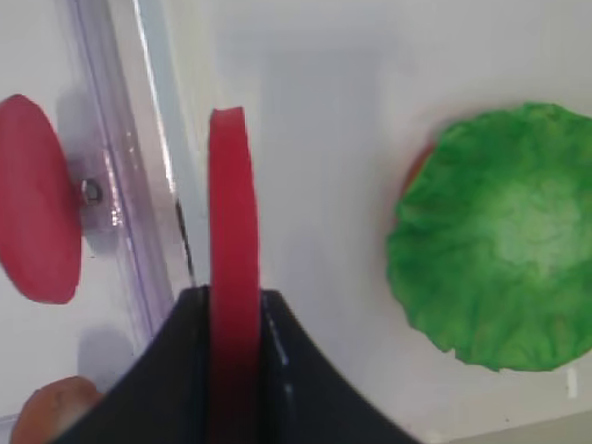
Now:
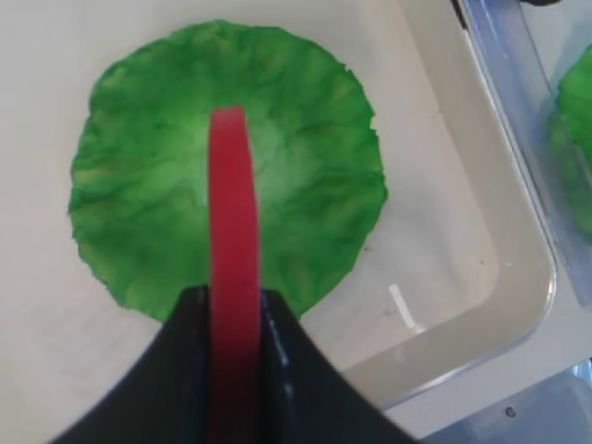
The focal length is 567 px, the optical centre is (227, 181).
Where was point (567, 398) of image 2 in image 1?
out of view
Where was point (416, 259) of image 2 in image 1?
out of view
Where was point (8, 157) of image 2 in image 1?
[325, 175]
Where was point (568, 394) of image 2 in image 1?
out of view
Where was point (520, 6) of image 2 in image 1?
out of view
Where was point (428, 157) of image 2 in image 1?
out of view
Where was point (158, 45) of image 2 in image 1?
[497, 115]
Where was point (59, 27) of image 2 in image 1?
[398, 76]
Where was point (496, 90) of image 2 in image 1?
out of view
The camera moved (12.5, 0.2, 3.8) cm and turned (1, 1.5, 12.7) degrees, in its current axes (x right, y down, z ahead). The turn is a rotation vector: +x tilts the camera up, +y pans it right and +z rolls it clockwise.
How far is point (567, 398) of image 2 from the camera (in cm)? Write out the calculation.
Match in image 1: out of view, so can't triangulate
Depth ≈ 25.4 cm
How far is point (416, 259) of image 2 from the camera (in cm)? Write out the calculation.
Match in image 1: out of view, so can't triangulate
Depth ≈ 24.5 cm
